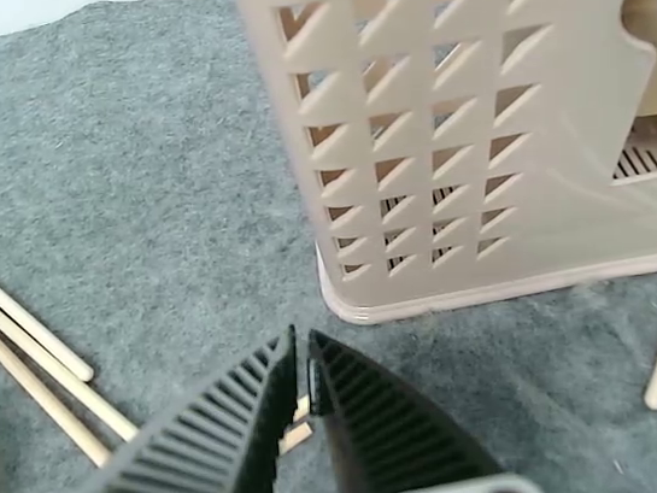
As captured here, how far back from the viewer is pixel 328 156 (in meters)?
0.137

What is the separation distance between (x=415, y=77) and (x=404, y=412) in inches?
2.83

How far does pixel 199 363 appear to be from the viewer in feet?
0.675

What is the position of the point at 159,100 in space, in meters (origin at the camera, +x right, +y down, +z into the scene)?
(-0.089, -0.077, 0.293)

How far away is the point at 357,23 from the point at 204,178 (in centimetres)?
15.6

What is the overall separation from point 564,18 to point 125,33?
29.2 centimetres

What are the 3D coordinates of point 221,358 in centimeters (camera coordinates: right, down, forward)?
(-4.0, 4.2, 20.5)

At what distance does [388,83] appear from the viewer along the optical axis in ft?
0.399

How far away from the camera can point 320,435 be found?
0.180 metres

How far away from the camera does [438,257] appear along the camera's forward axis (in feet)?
0.589

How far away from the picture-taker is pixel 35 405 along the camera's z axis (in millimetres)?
209

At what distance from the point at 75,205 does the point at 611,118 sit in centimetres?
23.0

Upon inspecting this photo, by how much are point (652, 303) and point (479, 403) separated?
0.068m

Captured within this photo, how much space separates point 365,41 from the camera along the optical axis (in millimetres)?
113

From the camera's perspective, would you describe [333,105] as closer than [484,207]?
Yes

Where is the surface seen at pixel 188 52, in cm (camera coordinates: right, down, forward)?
(-7.9, -11.0, 31.3)

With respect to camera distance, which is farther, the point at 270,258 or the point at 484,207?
the point at 270,258

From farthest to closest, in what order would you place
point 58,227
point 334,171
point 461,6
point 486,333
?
point 58,227 > point 486,333 > point 334,171 > point 461,6

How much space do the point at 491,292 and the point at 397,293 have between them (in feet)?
0.107

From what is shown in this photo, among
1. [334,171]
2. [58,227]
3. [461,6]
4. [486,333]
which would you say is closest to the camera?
[461,6]

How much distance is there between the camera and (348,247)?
16.9 cm

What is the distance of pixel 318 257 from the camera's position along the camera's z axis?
217 mm
